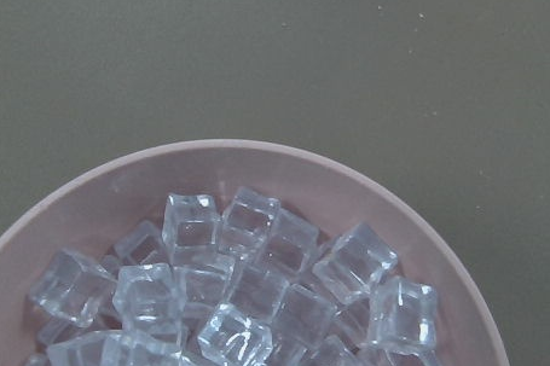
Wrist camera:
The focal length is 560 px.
The ice near <73, 288> width? Roughly is fine. Write numbers in words.
twenty-five millimetres
